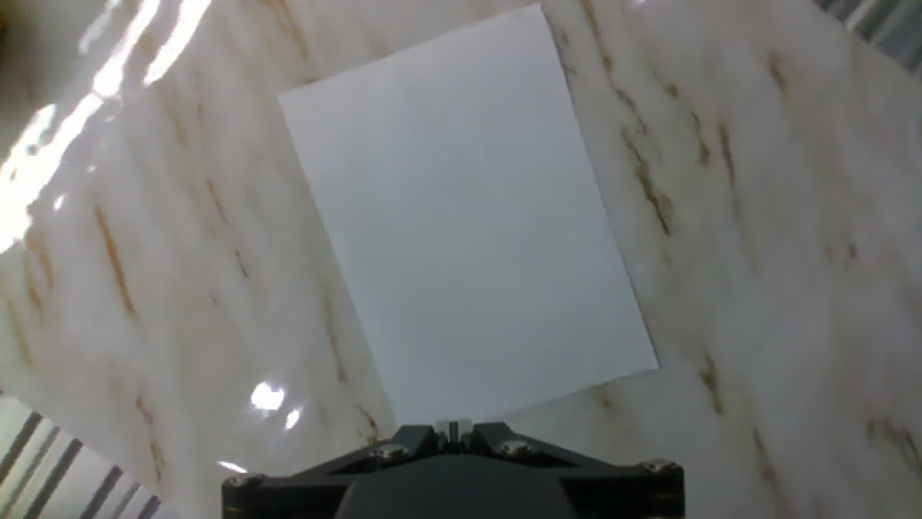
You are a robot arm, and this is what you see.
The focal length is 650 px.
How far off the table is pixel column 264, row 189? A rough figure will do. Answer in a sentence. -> Its height is 0 cm.
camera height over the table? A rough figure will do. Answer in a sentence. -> It's 50 cm up.
